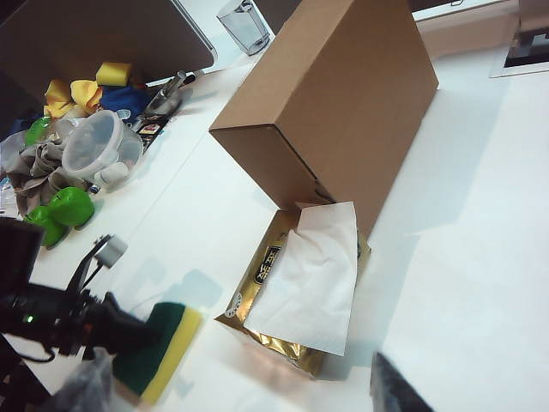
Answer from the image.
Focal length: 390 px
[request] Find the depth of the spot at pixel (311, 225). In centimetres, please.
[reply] About 36.7 centimetres.
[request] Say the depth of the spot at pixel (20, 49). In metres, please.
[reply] About 1.113 metres.
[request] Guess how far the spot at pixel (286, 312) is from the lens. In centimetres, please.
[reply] About 33.3 centimetres.
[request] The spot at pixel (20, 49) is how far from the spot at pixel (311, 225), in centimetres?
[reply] About 116.8 centimetres.
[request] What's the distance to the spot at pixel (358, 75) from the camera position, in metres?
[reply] About 0.365 metres.
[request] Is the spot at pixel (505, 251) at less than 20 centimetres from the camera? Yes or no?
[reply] No.
